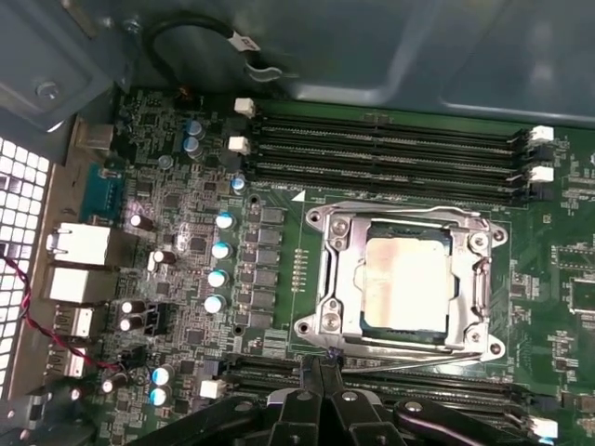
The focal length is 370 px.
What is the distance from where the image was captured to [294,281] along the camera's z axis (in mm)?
186

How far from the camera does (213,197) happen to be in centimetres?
19.4

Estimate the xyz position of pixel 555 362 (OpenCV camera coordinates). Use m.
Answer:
(0.127, 0.066, 0.179)

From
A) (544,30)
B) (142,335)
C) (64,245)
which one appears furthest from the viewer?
(142,335)

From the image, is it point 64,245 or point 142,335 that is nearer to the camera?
point 64,245

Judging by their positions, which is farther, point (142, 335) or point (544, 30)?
point (142, 335)

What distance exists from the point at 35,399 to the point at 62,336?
0.088 ft

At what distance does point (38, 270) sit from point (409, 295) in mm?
166

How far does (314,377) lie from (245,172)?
0.103 meters

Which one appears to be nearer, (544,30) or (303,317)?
(544,30)

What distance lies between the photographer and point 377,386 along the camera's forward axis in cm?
17.6

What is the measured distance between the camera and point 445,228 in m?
0.184

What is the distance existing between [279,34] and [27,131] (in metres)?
0.109

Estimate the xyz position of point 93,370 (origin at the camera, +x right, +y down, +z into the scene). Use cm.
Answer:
(-9.6, 6.8, 17.3)

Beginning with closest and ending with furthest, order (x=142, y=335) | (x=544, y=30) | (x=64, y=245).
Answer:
1. (x=544, y=30)
2. (x=64, y=245)
3. (x=142, y=335)

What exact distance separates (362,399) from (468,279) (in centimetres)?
10.0

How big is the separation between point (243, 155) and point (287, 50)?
53mm

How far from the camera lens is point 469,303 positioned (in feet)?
0.581

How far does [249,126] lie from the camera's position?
0.184m

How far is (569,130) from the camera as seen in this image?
19.7 cm

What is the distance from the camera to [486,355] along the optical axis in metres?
0.178

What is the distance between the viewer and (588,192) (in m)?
0.191

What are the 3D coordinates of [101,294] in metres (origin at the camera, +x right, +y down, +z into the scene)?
(-0.093, 0.031, 0.174)
